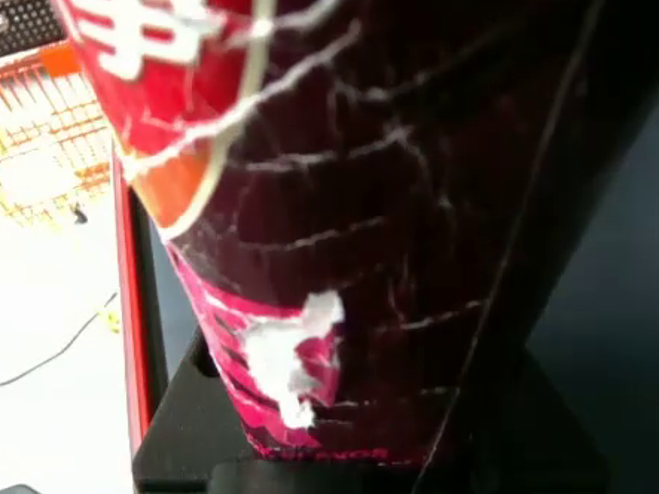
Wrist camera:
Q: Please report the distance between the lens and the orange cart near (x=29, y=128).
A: 70.7 cm.
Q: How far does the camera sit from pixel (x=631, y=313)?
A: 22.5 cm.
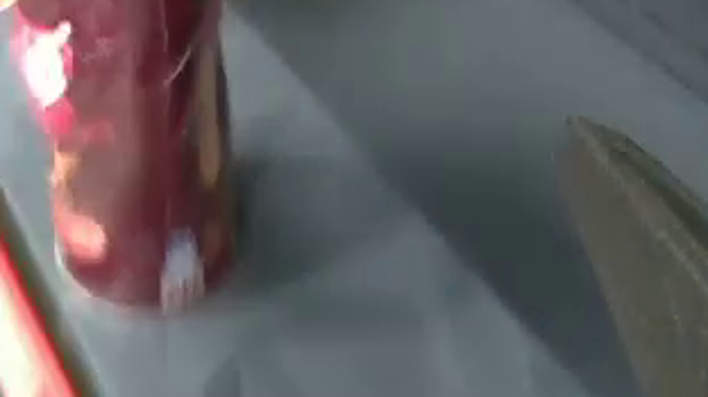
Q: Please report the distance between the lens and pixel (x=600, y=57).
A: 38.4 cm.
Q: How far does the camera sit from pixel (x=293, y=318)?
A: 27.7 cm.
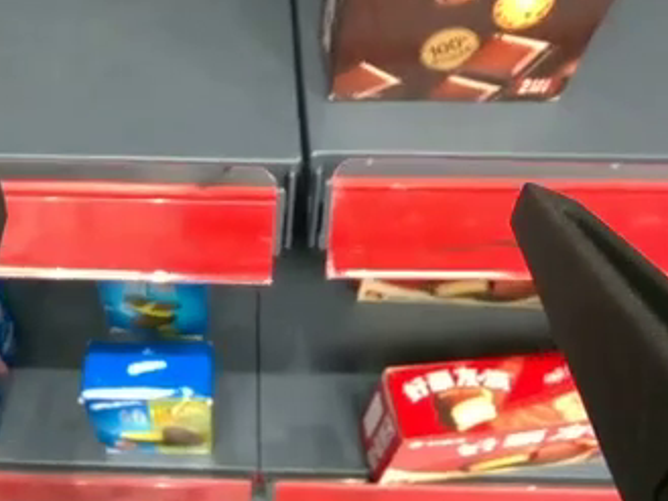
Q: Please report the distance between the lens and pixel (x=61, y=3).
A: 27.5 cm.
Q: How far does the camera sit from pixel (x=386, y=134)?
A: 24.8 cm.
